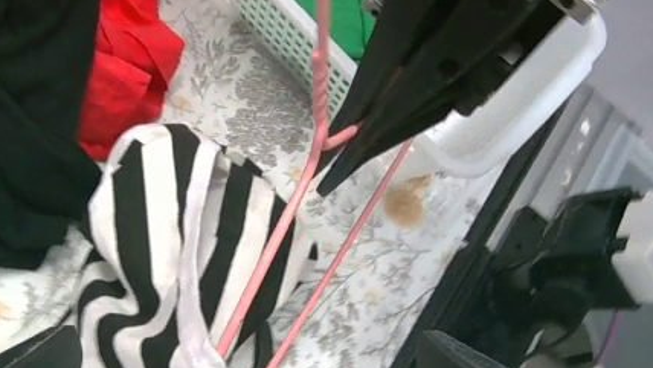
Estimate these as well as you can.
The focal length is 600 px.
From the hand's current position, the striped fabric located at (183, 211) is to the left.
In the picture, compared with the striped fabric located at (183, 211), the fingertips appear lower.
